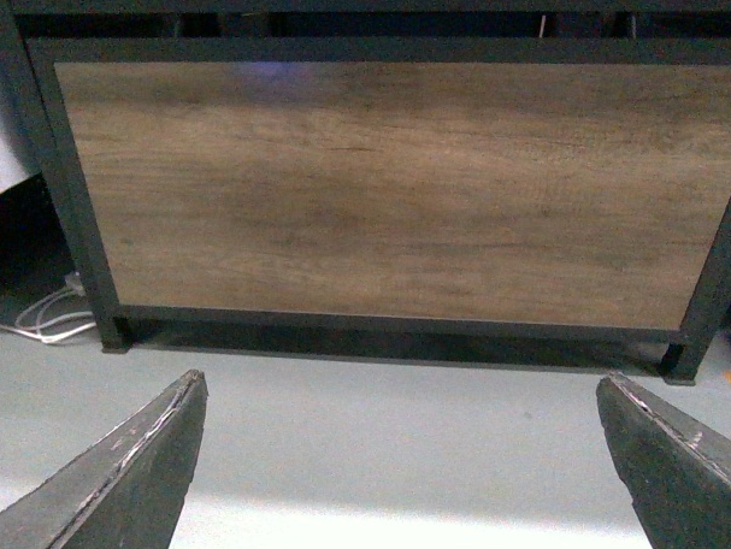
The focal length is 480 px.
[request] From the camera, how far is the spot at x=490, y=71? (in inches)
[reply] about 23.9 inches
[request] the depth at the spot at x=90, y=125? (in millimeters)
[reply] about 673 millimeters
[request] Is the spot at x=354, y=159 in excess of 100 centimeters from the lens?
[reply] nope
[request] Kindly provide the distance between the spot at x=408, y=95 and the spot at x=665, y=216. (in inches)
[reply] about 15.9 inches
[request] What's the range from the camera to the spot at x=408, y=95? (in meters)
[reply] about 0.625 meters
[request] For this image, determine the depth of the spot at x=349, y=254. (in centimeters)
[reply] about 74.5 centimeters
